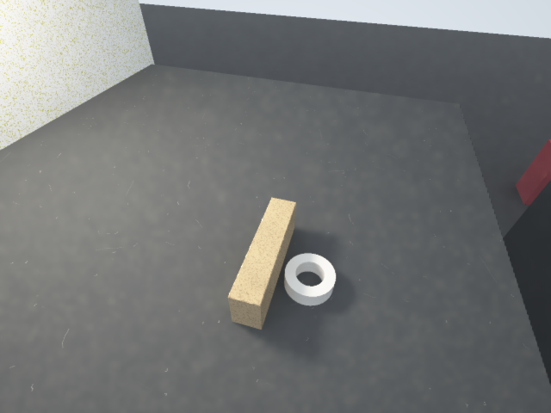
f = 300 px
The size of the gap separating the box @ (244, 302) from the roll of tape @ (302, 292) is 0.7 centimeters.
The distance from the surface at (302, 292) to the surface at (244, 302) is 6.9 centimeters.
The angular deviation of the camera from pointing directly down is 47 deg.
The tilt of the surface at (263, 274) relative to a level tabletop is 0 deg.
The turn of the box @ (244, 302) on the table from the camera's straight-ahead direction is 15 deg.
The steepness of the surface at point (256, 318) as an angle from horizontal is 90 deg.
